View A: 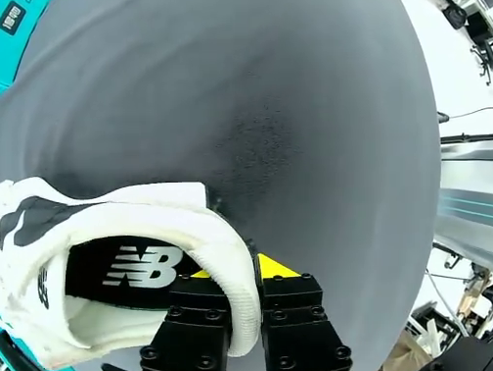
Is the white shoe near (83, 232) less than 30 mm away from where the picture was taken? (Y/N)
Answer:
N
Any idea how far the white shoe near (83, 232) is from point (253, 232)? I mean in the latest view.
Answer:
134 mm
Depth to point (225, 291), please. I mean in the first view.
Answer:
77 mm
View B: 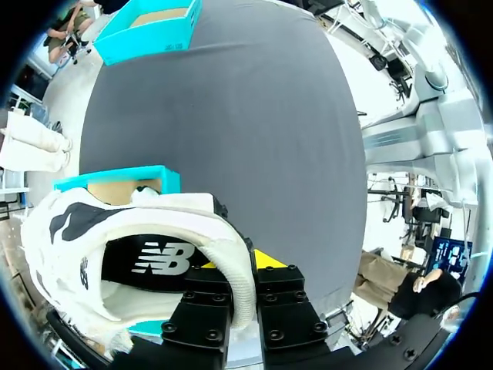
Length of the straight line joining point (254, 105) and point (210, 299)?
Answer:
436 mm
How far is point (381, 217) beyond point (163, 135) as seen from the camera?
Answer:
1293 mm
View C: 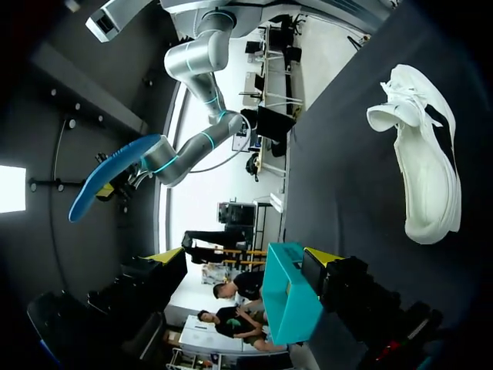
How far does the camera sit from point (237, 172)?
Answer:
3219 mm
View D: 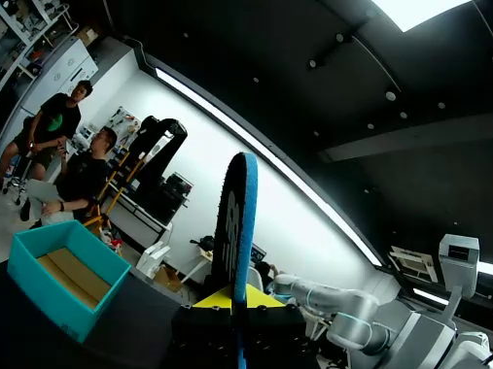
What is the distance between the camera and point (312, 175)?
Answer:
3291 mm
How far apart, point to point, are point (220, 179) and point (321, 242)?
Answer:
2246 mm
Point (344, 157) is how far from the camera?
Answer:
2730 mm
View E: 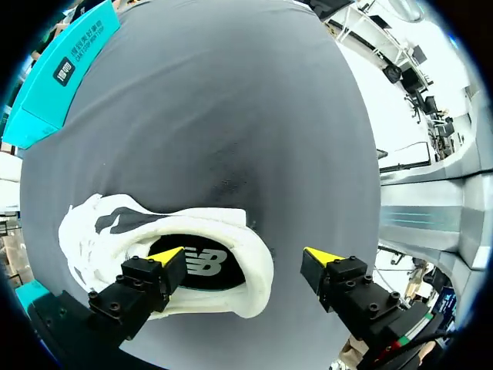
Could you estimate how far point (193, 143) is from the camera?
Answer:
192 mm
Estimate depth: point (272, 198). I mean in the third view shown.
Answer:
2997 mm
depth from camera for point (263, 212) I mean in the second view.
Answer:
409 mm
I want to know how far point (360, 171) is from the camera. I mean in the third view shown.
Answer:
337 mm
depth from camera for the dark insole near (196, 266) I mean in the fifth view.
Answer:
144 mm
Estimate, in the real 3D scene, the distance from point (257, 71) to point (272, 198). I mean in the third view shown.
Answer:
3049 mm
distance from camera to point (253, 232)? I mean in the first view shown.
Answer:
176 mm
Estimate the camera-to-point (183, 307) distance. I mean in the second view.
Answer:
55 mm
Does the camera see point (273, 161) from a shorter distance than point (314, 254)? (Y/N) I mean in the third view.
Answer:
N
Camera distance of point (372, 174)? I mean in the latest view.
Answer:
247 mm
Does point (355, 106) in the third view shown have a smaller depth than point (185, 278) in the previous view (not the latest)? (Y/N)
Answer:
Y
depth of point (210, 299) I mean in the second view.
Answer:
66 mm
